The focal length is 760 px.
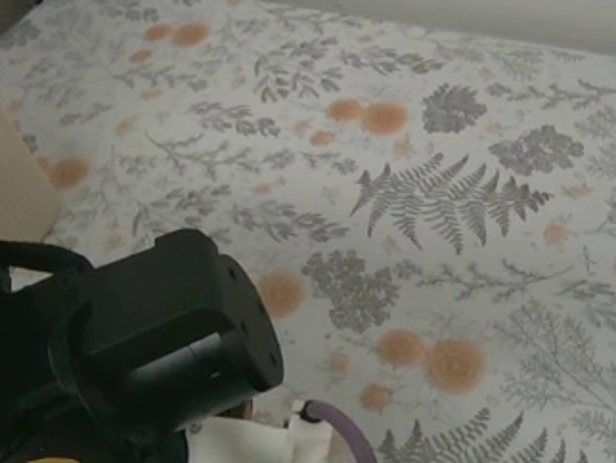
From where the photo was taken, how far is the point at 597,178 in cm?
56.2

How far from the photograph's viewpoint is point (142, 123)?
737mm

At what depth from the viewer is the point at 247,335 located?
282 millimetres

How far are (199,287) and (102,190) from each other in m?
0.451

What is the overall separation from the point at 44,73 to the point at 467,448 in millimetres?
602

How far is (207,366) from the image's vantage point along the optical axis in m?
0.276

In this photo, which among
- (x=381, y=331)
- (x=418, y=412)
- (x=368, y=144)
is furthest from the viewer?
(x=368, y=144)

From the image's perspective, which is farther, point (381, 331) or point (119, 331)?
point (381, 331)

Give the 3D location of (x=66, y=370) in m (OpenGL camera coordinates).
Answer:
(-0.078, -0.045, -0.258)

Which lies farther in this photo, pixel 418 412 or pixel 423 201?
pixel 423 201

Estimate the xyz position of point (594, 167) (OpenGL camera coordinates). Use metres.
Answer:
(0.225, 0.051, -0.570)

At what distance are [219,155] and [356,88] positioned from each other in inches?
5.49

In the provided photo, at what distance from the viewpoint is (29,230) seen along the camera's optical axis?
0.657m

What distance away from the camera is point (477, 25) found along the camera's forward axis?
0.754m

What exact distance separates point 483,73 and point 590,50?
5.06 inches

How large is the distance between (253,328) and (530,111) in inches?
16.28

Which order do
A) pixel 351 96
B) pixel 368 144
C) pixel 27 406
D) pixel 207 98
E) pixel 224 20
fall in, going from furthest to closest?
pixel 224 20, pixel 207 98, pixel 351 96, pixel 368 144, pixel 27 406

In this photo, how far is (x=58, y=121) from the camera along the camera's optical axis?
76.9 centimetres

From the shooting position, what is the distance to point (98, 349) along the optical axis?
0.867 ft

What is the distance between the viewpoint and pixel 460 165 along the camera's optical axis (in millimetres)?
606

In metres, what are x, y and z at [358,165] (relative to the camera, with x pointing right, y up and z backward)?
(0.044, 0.056, -0.634)

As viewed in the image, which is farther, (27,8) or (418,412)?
(27,8)

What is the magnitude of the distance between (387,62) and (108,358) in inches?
19.98
